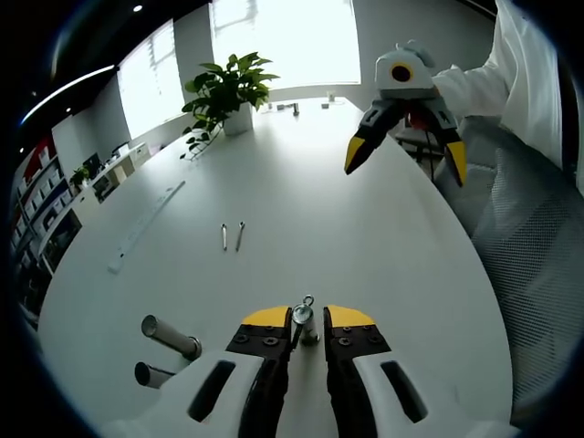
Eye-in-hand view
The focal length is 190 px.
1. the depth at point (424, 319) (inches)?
about 5.5 inches
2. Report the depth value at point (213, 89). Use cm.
about 54.7 centimeters
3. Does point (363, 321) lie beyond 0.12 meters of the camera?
no
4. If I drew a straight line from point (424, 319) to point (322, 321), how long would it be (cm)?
about 9.9 centimeters
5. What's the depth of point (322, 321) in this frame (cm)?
about 15.8 centimeters
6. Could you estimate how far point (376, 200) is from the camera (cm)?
about 28.1 centimeters
